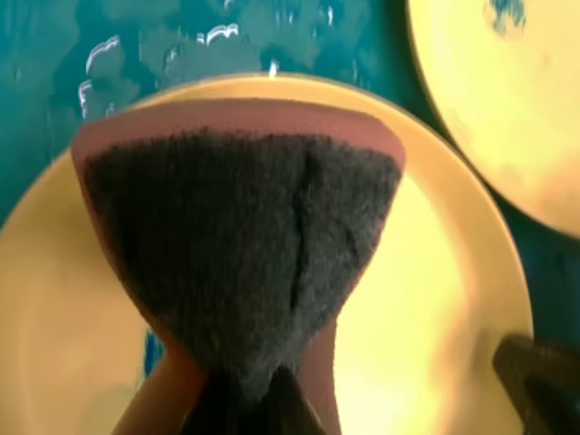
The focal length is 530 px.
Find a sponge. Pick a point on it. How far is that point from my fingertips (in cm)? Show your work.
Where the fingertips would meet: pixel (245, 392), depth ≈ 9.5 cm
Sponge: pixel (239, 187), depth ≈ 9.1 cm
Forward = object depth − fingertip depth = 9.1 − 9.5 = -0.4 cm
Right of the fingertips ≈ -0.1 cm
Down from the fingertips ≈ -3.7 cm
Distance = √(forward² + right² + down²) = √((-0.4)² + (-0.1)² + (-3.7)²) = 3.7 cm
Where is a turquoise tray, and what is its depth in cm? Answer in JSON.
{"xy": [51, 12], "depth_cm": 17.2}
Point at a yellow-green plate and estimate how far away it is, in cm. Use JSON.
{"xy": [51, 344], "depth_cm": 16.6}
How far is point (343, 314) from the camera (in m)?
0.189
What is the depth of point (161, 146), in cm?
9.1
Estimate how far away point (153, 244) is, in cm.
9.2
